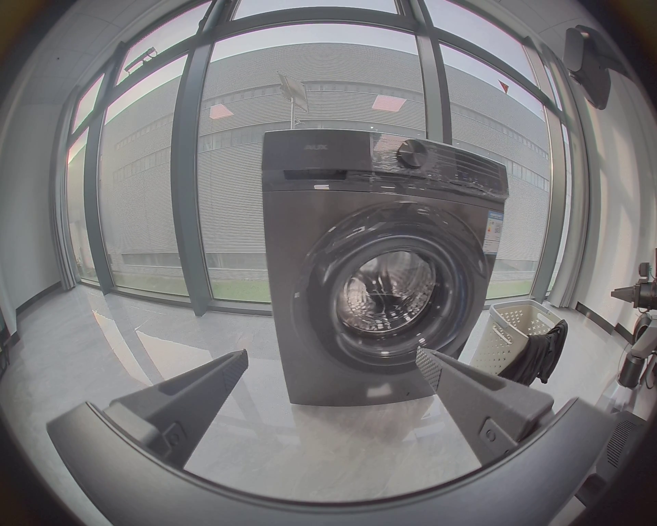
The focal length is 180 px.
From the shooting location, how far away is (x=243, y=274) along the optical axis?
110.6 cm

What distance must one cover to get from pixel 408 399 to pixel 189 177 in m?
1.573

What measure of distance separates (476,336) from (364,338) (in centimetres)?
93.8

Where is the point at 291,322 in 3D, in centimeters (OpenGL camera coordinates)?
(-8.9, -14.4, -41.6)

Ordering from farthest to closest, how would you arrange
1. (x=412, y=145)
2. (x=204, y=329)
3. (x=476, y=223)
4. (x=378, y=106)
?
1. (x=204, y=329)
2. (x=378, y=106)
3. (x=476, y=223)
4. (x=412, y=145)

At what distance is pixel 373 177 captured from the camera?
308 mm

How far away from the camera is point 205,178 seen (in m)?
0.908

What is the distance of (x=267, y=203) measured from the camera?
333 millimetres

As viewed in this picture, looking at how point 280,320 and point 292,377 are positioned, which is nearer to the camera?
point 280,320

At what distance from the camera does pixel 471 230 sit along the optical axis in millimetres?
341

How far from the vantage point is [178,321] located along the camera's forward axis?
3.141ft

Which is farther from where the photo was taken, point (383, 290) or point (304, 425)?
point (304, 425)

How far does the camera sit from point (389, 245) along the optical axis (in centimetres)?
36.3

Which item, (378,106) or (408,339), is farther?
(378,106)

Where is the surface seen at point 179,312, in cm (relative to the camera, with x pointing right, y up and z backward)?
(-108.8, -36.5, -104.7)

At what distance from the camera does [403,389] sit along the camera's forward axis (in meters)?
0.513

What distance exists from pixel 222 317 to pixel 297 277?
99.3cm

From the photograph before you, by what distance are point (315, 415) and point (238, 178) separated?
3.976ft

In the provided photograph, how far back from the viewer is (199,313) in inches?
40.68

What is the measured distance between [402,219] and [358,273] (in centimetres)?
14.8

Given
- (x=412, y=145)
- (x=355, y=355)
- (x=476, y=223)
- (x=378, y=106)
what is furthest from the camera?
(x=378, y=106)

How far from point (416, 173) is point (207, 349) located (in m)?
1.124

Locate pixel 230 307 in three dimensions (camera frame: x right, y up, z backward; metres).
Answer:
(-0.669, -0.301, -1.110)
